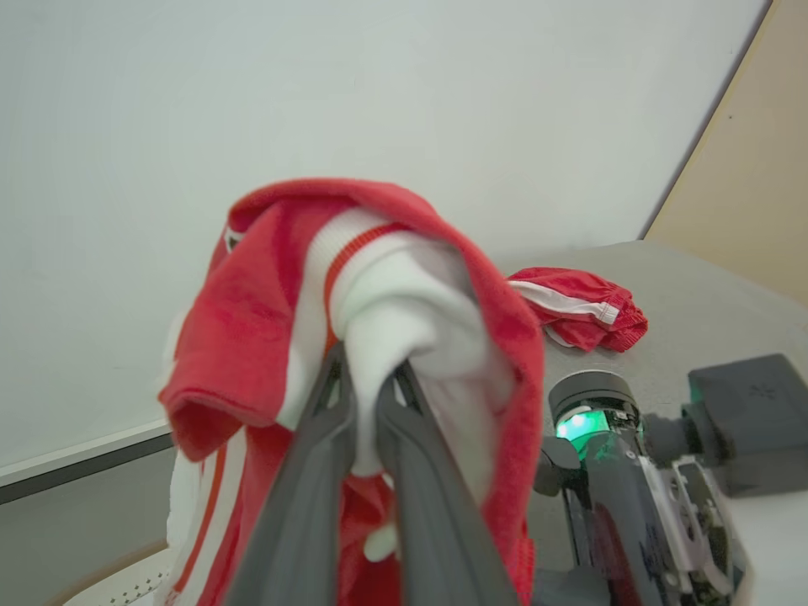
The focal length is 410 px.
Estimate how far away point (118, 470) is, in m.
0.677
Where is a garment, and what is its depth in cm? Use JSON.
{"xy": [588, 314], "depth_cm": 51.5}
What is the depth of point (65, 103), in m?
0.391
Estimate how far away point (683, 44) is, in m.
1.024
